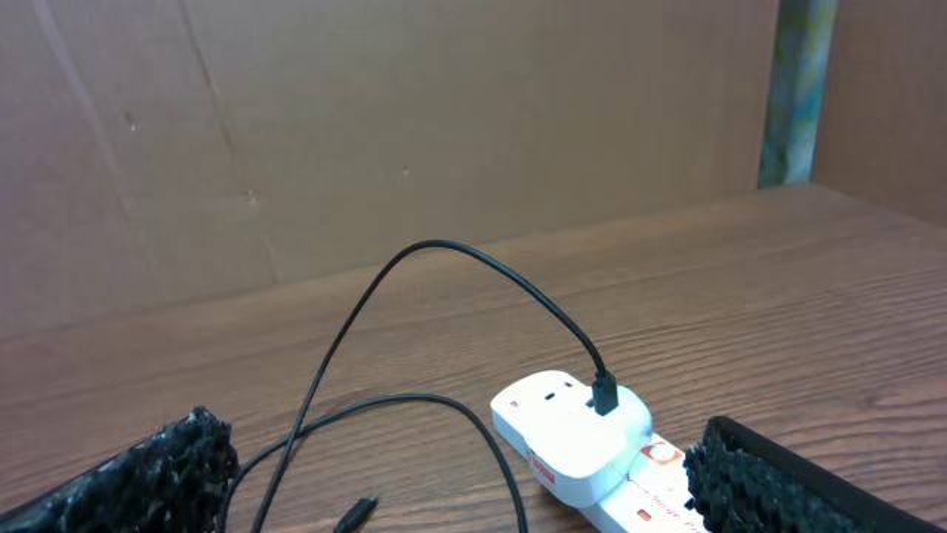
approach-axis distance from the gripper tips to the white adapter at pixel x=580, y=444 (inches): 4.6
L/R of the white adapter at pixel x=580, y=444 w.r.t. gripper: right
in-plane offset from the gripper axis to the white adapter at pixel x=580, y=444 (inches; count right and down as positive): 2.3, 4.7
